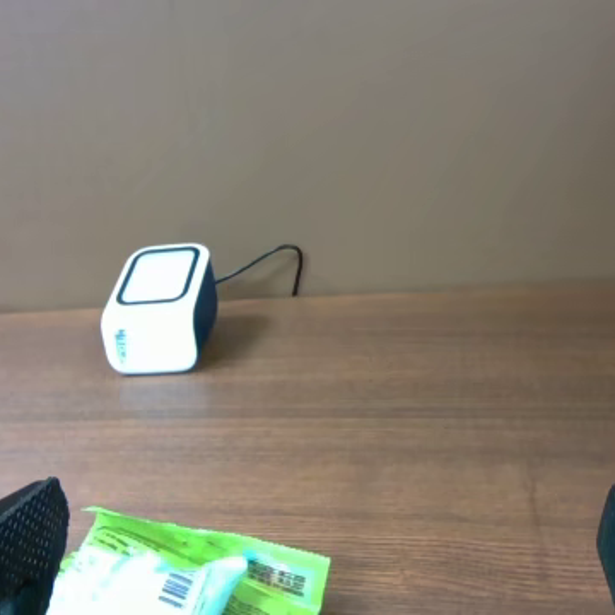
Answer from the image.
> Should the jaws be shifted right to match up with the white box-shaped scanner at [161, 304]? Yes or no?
No
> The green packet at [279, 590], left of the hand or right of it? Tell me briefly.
The green packet at [279, 590] lies to the gripper's left.
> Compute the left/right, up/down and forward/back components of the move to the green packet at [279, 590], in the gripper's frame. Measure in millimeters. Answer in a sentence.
It's 27 millimeters left, 163 millimeters down and 112 millimeters forward in the gripper's frame.
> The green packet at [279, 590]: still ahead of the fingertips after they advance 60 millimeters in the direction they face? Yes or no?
Yes
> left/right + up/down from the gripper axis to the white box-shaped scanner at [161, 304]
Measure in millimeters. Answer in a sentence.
It's 159 millimeters left and 137 millimeters down in the gripper's frame.
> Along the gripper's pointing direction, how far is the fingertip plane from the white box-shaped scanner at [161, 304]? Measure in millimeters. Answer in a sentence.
The white box-shaped scanner at [161, 304] lies ahead of the gripper tips, along the gripper axis, by 386 millimeters.
